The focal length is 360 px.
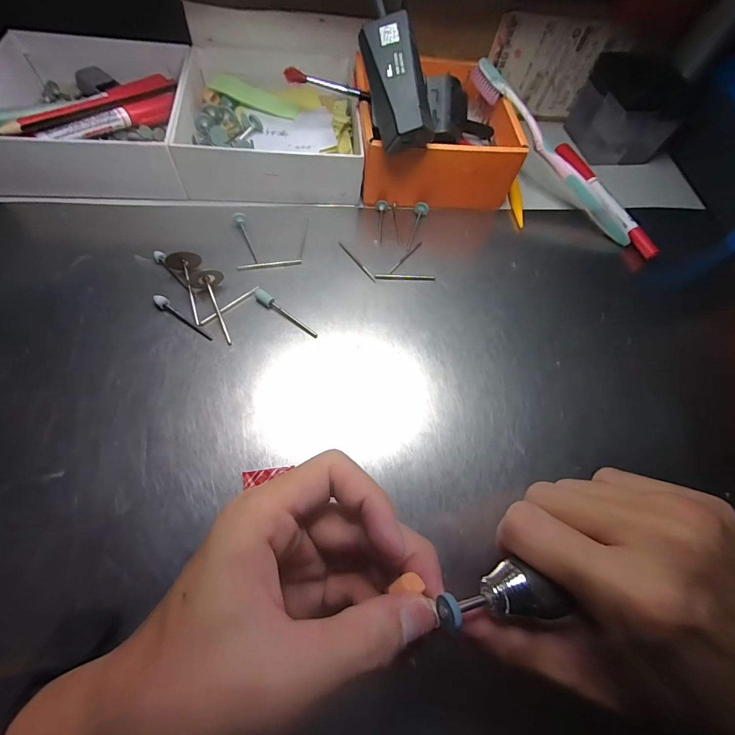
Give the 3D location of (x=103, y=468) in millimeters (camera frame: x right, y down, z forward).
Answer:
(-133, 51, 182)

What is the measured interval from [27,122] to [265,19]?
0.653ft

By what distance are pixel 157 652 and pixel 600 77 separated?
49.2cm

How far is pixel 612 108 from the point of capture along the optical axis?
31.8cm

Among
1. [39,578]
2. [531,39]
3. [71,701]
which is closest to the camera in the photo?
[71,701]

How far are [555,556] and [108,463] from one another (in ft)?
0.676

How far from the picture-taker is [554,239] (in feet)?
1.066

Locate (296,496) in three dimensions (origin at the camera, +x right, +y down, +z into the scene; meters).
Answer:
(-0.026, 0.047, 0.130)

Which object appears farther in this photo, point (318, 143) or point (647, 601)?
point (318, 143)

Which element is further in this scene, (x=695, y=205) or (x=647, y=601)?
(x=695, y=205)

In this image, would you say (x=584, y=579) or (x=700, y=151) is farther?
(x=700, y=151)

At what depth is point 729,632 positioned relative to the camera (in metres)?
0.110

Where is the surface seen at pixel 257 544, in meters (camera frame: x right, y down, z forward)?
(-0.037, 0.059, 0.120)

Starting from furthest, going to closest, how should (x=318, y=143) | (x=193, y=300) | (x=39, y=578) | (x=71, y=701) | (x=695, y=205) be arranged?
(x=695, y=205) → (x=318, y=143) → (x=193, y=300) → (x=39, y=578) → (x=71, y=701)

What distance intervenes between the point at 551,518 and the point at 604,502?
0.022m

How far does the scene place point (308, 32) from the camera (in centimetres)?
29.9

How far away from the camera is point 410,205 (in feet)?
0.953

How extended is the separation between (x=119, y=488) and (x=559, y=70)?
47.7cm

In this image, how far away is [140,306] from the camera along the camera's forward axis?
22.2 centimetres

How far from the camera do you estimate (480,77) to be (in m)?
0.284

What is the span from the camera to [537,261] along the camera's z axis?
338 millimetres

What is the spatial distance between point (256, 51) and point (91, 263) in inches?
8.93

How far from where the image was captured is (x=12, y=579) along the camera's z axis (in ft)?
0.525
